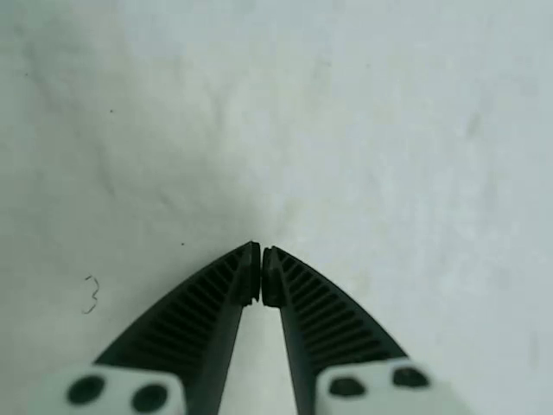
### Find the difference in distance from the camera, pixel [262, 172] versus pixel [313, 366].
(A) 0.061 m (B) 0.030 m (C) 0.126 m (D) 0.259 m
(A)

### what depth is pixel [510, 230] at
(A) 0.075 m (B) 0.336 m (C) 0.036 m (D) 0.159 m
(D)

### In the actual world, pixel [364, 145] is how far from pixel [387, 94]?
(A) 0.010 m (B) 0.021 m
(B)

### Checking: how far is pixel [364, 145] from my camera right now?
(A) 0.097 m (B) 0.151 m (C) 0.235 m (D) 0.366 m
(B)

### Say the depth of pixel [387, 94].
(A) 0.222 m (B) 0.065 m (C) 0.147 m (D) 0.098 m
(C)

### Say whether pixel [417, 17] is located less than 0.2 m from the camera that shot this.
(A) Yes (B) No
(A)

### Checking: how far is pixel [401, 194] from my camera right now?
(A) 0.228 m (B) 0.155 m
(B)

